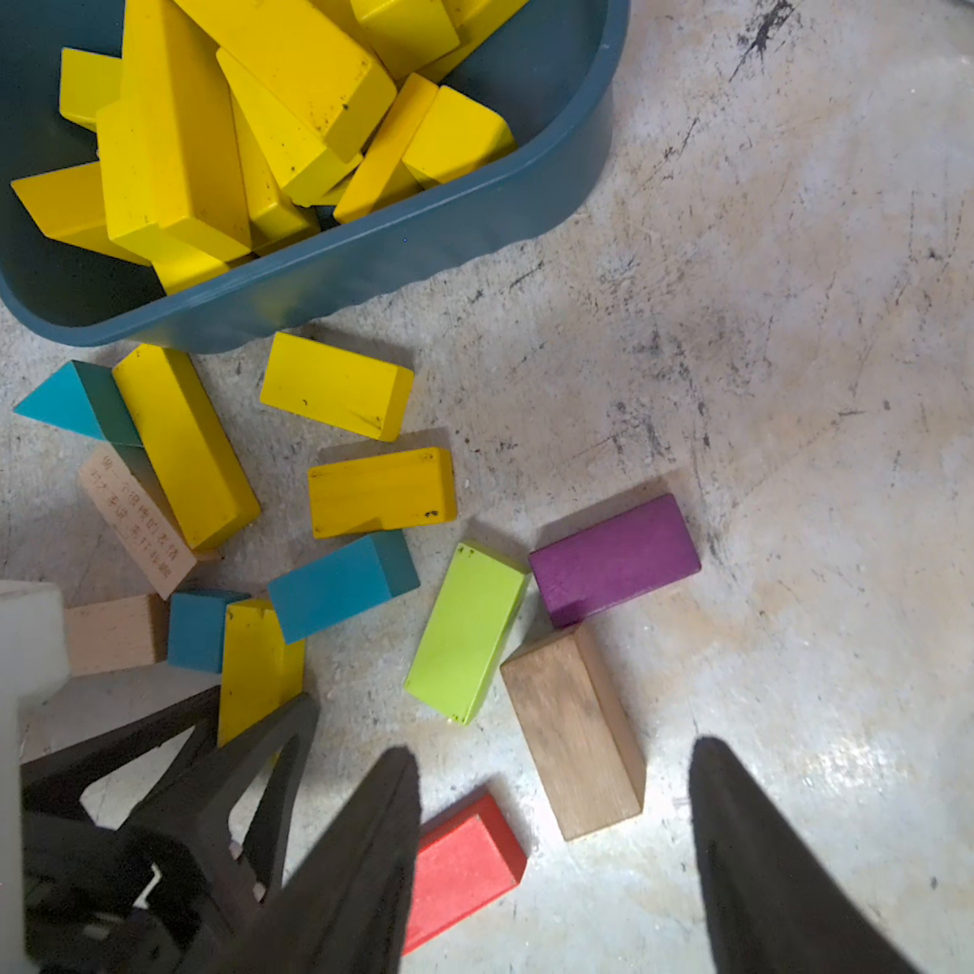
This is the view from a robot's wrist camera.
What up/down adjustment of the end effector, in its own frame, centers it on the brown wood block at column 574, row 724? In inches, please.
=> It's 2.6 inches down in the gripper's frame.
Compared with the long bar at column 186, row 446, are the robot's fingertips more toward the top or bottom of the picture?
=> The robot's fingertips are nearer the bottom of the picture than the long bar at column 186, row 446.
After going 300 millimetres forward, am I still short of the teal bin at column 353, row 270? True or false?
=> False.
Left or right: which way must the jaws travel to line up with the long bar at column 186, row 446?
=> That's left.
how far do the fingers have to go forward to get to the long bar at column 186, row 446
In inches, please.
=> 6.2 inches more.
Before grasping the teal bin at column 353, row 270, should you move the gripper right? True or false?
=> False.
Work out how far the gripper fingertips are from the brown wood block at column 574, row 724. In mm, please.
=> That's about 96 millimetres.
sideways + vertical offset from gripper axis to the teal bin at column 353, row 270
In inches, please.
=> In the gripper frame, pointing the fingers straight at the teal bin at column 353, row 270 calls for a shift of 2.8 inches to the left and 2.5 inches up.
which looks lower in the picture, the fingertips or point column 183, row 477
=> In the picture, the fingertips appear lower than point column 183, row 477.
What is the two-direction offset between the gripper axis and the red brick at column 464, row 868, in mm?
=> Move 33 millimetres to the left and 130 millimetres down.
